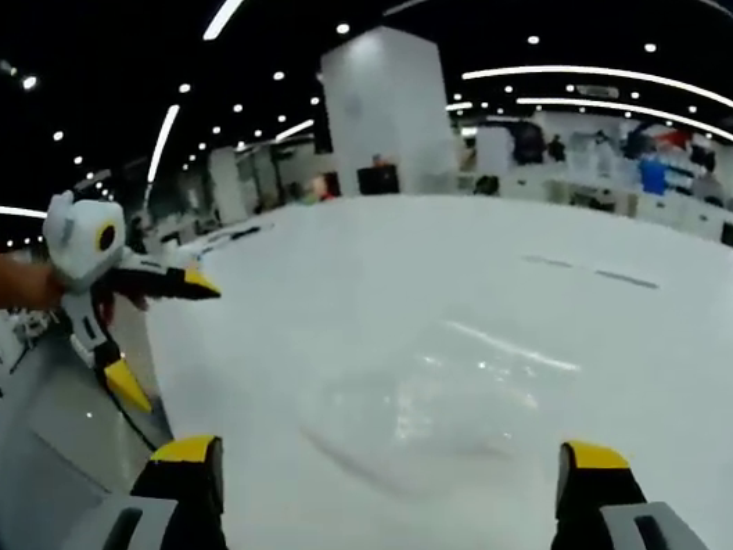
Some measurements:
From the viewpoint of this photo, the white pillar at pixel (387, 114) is ninety-five inches away.
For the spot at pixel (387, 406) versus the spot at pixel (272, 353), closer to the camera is the spot at pixel (387, 406).
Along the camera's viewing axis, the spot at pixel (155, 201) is one hundred fifty-one inches out.
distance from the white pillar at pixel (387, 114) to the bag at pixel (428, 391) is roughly one hundred six inches
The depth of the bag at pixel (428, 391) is nine inches.
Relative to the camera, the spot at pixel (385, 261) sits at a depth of twenty-two inches.
